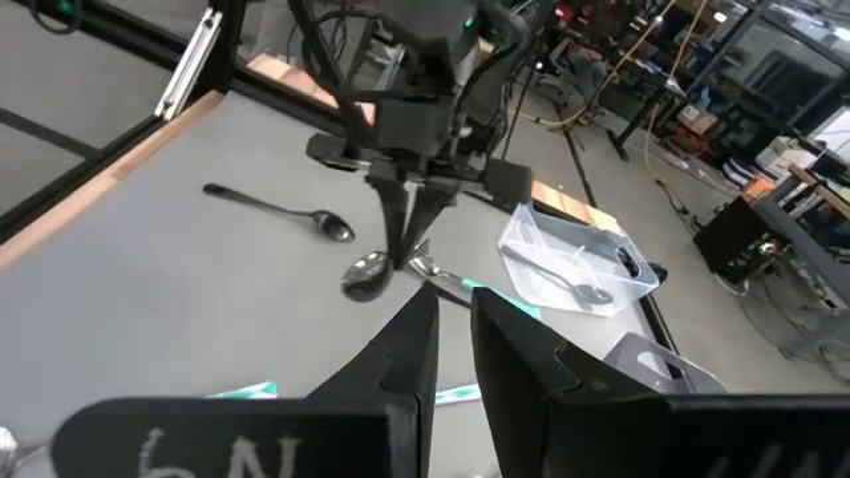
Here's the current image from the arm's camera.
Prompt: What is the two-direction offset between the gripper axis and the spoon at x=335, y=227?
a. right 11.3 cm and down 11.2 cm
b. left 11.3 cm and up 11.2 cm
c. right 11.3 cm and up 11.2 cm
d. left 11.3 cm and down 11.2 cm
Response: d

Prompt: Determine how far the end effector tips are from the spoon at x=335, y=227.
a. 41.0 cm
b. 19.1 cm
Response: a

